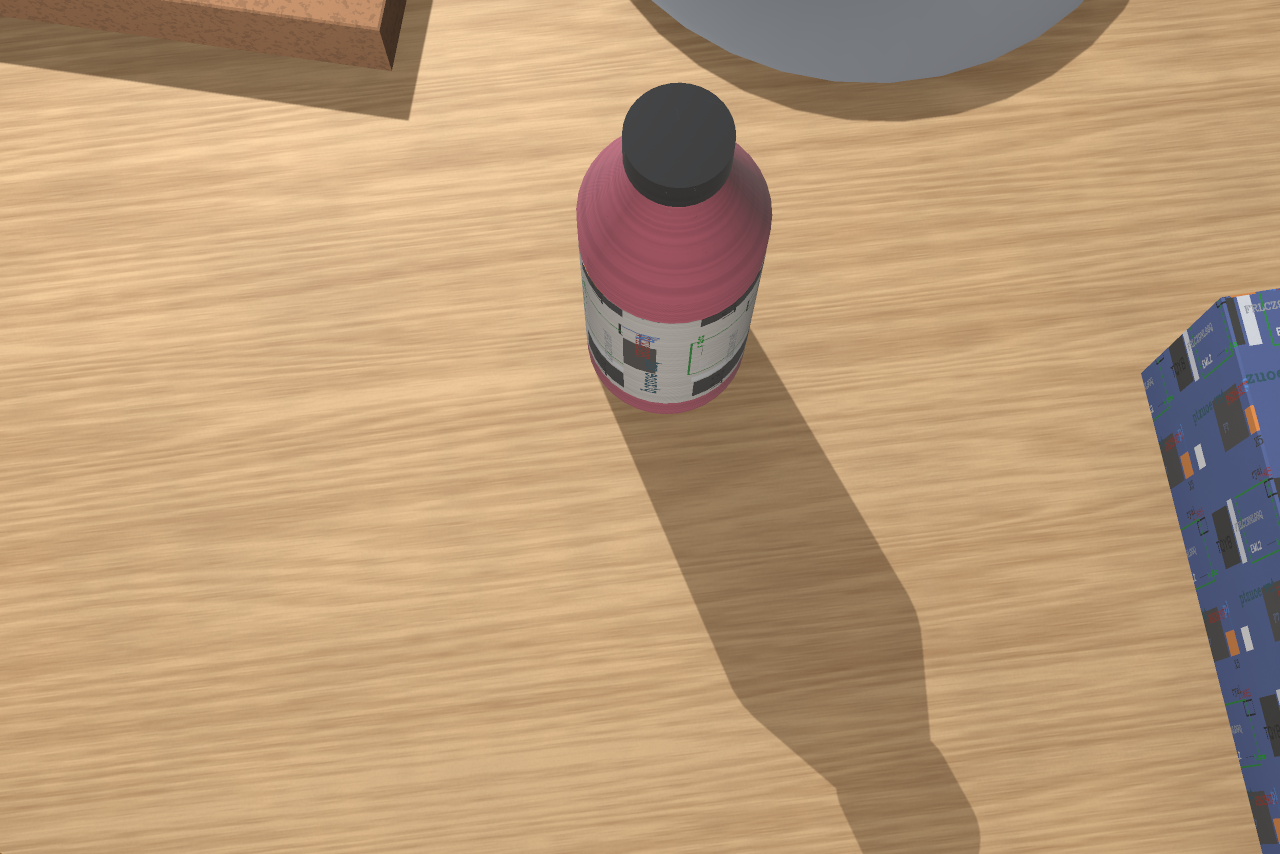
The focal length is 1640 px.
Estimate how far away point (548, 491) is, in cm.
58.5
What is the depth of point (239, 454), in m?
0.59
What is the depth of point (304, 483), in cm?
58.5
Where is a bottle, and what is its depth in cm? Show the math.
Pixel: (671, 251)
Endpoints: (579, 248), (766, 248)
Apparent size = 766 - 579 = 187 px
Physical size: about 5.4 cm
Distance from the camera = focal length * physical size / apparent size = 1640 * 5.4 / 187 = 47.4 cm
